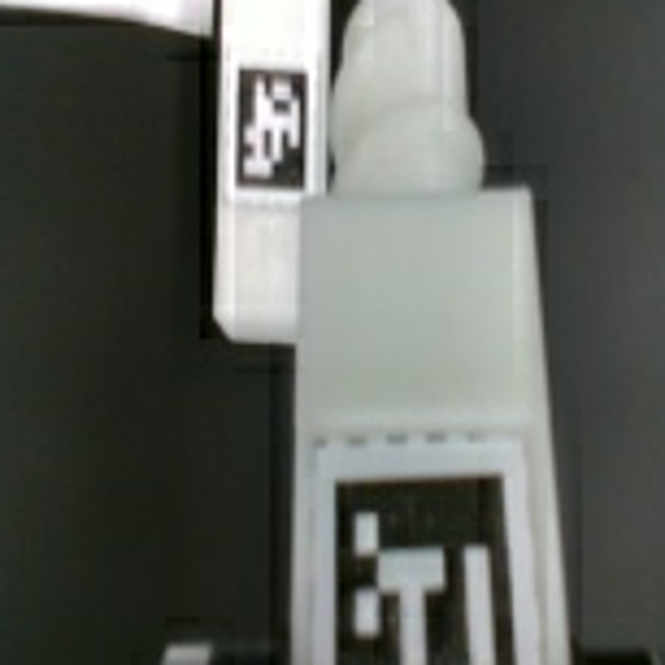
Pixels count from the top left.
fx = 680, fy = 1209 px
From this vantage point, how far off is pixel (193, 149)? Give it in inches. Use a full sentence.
Pixel (193, 149) appears at a camera distance of 8.7 inches.
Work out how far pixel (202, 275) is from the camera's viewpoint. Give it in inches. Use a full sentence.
Relative to the camera, pixel (202, 275) sits at a depth of 8.6 inches.
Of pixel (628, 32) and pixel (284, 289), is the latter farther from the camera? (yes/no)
no
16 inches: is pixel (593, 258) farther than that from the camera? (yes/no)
no
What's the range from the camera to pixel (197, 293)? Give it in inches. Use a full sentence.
The photo places pixel (197, 293) at a depth of 8.6 inches.
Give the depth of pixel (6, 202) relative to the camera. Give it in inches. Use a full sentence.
In camera coordinates, pixel (6, 202) has a depth of 8.6 inches.
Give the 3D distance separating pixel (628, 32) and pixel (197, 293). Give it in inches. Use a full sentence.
Pixel (197, 293) lies at a distance from pixel (628, 32) of about 6.0 inches.
